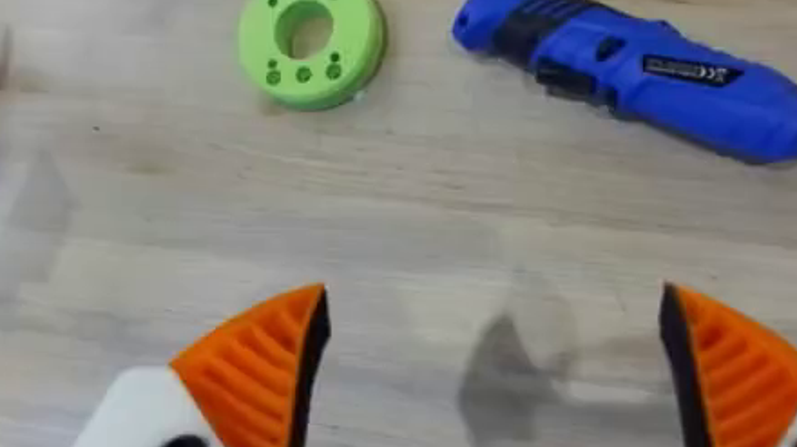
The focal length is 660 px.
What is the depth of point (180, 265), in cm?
41.7
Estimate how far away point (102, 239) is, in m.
0.427
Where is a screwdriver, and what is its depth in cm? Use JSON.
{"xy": [647, 78], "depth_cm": 34.6}
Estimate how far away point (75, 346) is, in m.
0.422
